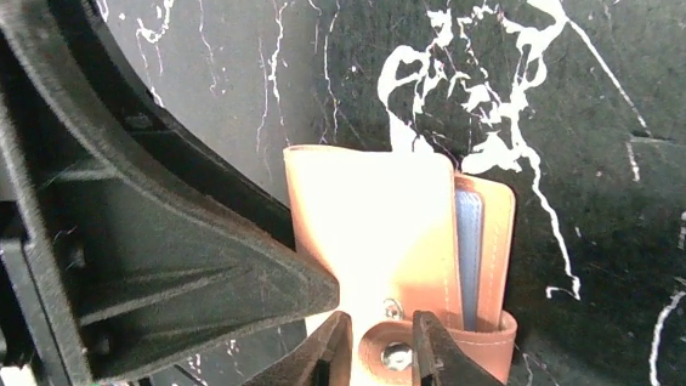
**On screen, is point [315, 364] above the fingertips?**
no

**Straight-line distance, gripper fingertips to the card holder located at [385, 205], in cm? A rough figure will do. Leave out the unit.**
4

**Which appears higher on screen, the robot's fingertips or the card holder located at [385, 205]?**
the card holder located at [385, 205]

